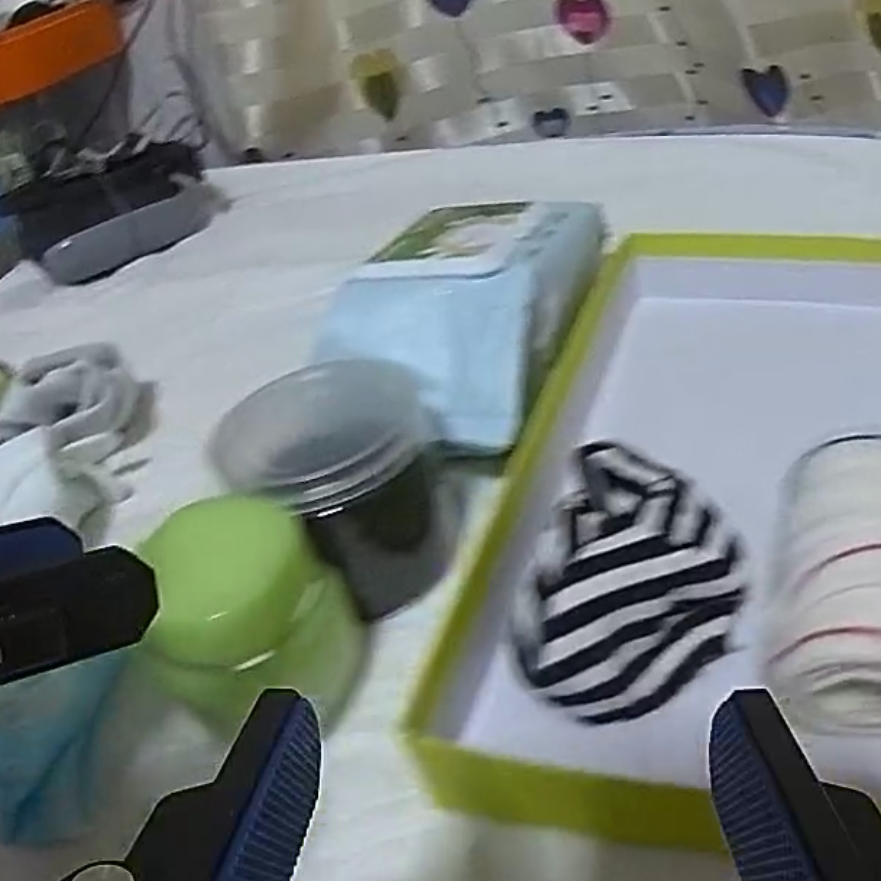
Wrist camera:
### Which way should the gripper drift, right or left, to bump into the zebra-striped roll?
right

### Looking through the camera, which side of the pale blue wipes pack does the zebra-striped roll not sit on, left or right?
left

